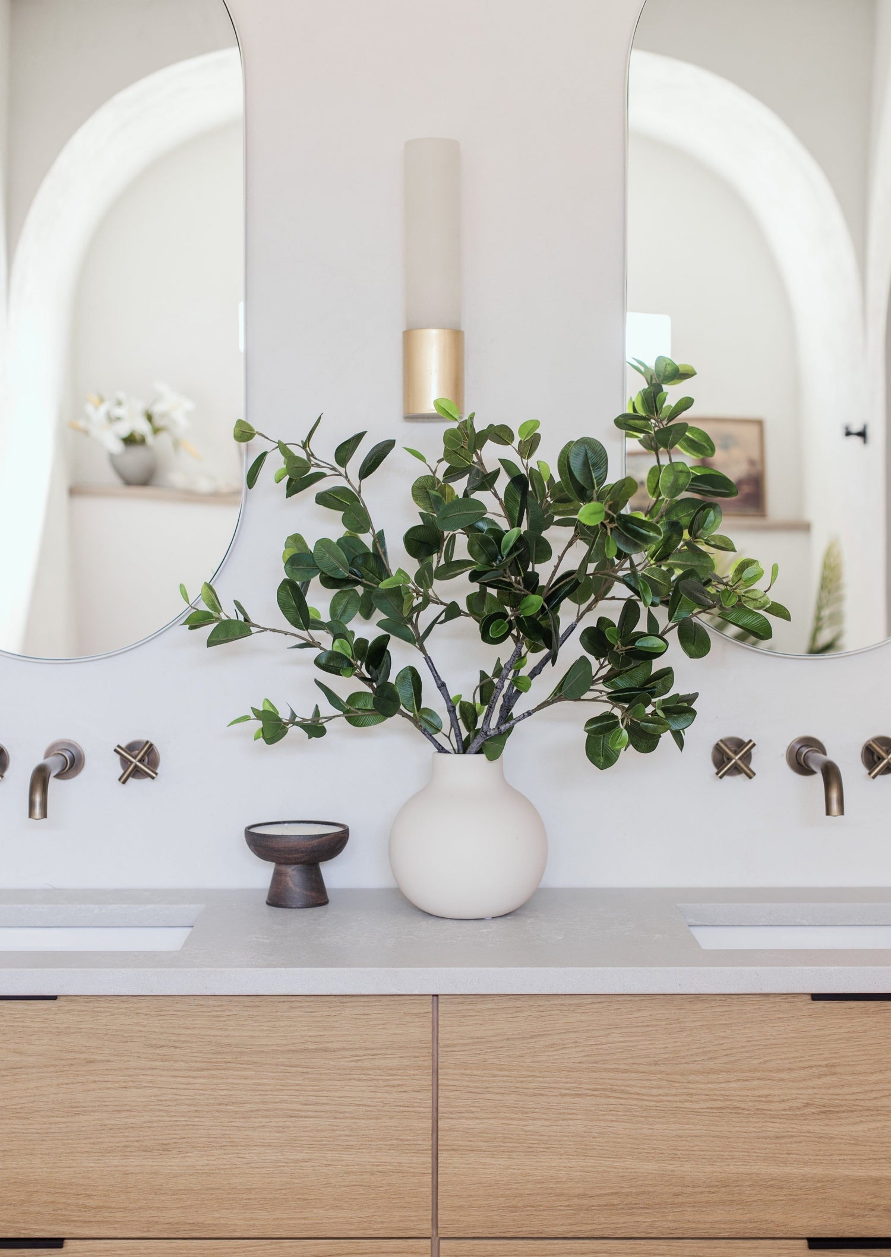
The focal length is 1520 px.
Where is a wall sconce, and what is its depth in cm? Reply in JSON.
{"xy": [432, 278], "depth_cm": 216.8}
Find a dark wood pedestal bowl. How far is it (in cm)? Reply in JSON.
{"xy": [297, 858], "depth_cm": 206.6}
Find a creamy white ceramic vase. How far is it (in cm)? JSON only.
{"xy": [468, 841], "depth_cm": 198.8}
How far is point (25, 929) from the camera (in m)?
2.13
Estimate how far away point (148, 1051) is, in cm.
183.1
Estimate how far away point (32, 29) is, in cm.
221.5
